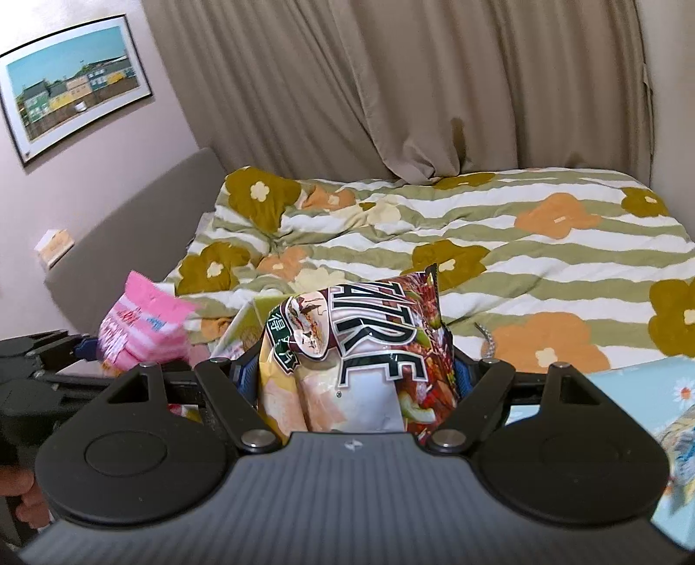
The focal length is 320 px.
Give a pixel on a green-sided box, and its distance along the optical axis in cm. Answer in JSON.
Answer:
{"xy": [248, 322], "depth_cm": 43.0}

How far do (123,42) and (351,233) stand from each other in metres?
1.448

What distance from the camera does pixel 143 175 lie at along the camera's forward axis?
1214 millimetres

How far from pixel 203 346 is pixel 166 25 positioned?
156.0cm

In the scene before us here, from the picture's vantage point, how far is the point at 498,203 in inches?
38.13

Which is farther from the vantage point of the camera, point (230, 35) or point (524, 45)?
point (230, 35)

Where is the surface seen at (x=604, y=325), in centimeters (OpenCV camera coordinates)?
(55.0, 12.1, 53.8)

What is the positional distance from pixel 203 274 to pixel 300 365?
1070mm

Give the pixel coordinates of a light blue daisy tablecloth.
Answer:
(643, 387)

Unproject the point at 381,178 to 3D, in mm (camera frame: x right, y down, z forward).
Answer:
(137, -412, 1430)

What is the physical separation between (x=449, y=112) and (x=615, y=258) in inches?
31.12

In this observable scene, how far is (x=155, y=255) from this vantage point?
1.136 metres

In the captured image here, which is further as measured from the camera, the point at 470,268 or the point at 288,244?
the point at 288,244

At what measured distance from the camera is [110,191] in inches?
41.64

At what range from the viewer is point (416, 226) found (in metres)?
1.050

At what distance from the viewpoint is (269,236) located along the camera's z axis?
3.944 ft

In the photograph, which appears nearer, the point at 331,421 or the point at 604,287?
the point at 331,421

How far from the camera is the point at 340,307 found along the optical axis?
11.4 cm

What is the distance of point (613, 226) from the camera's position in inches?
28.28
